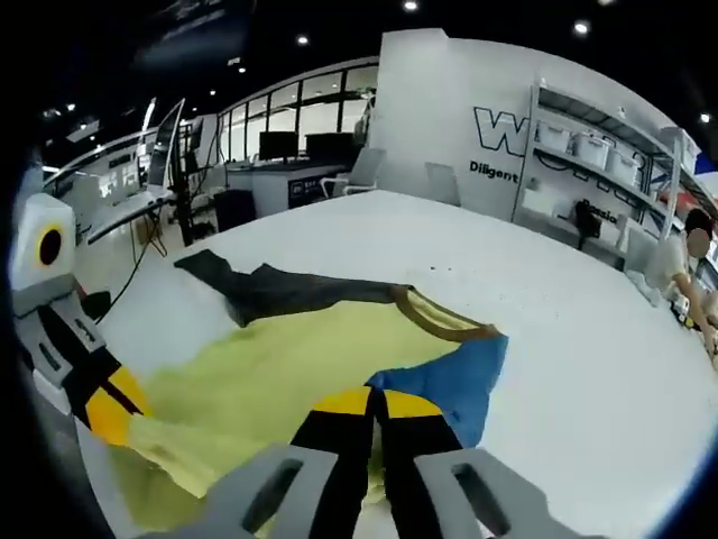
[INFO] pixel 221,312-pixel 376,131 closer to camera: Pixel 221,312.
[INFO] farther item, pixel 515,128 vs pixel 426,347: Pixel 515,128.
[INFO] pixel 358,362 distance from lens: 8.5 inches.
